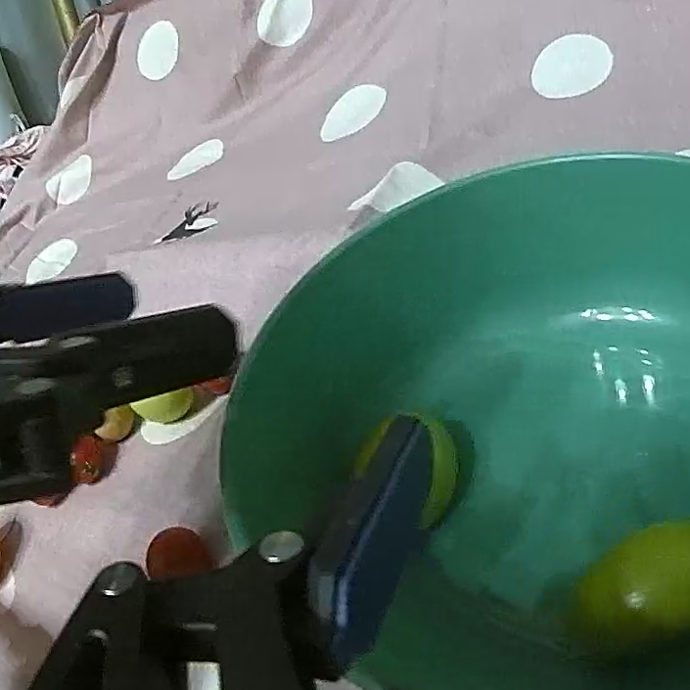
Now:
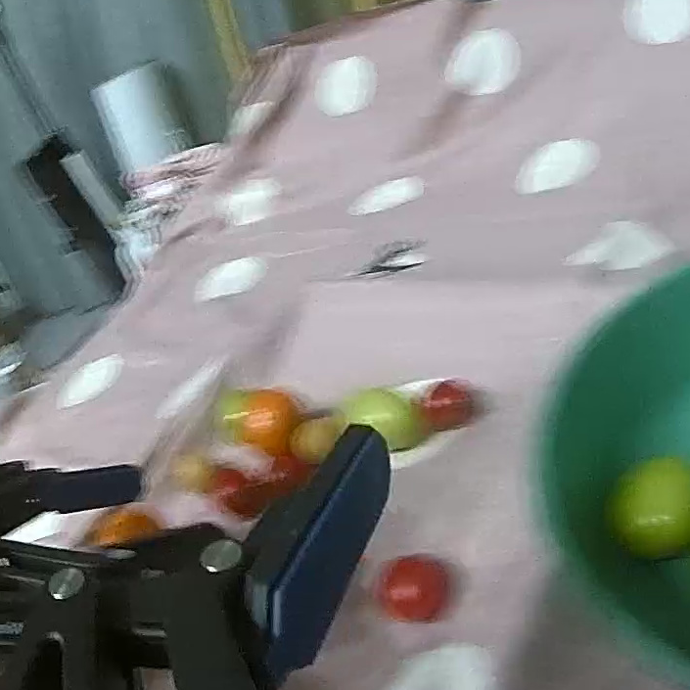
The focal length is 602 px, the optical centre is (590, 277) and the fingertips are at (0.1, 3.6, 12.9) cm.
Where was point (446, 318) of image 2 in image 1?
[222, 279]
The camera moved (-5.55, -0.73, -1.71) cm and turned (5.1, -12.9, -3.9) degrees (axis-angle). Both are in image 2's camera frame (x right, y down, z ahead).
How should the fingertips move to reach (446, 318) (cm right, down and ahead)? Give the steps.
In image 1: (222, 279)
Lens distortion: too large to triangulate
Depth by eye ≈ 37.4 cm
Right of the camera ≈ -9.1 cm
Down from the camera ≈ 2.6 cm
From the fingertips = (right, down, depth) - fingertips = (-9.1, 2.6, 37.4) - (0.1, 3.6, 12.9) = (-9.2, -1.0, 24.5) cm
Is that point where the fingertips would close? no
